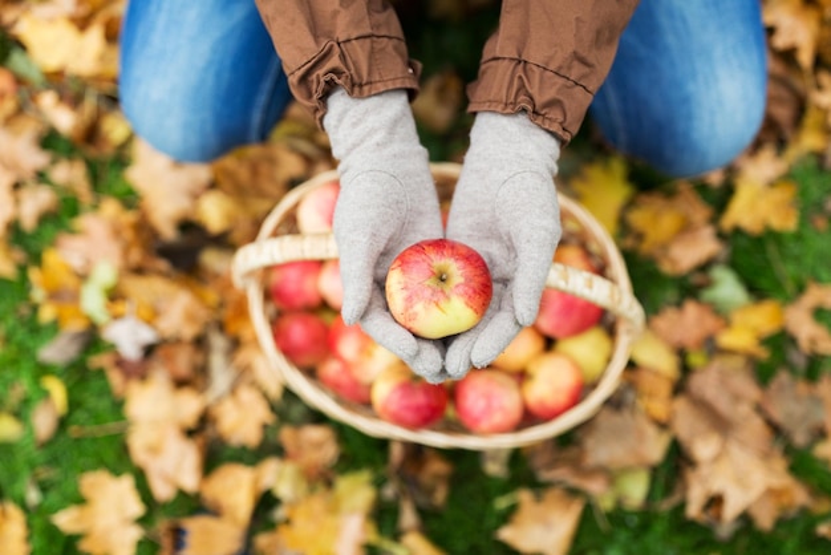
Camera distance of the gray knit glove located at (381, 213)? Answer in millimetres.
Approximately 830 mm.

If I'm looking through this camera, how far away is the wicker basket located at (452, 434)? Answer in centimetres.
Approximately 98.4 cm.

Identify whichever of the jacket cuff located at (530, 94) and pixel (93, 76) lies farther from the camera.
Pixel (93, 76).

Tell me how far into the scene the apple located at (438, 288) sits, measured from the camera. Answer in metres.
Approximately 0.814 m.

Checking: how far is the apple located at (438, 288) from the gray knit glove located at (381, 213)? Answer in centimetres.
Approximately 7.1 cm.

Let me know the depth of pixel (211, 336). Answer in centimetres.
Approximately 115.0 cm.

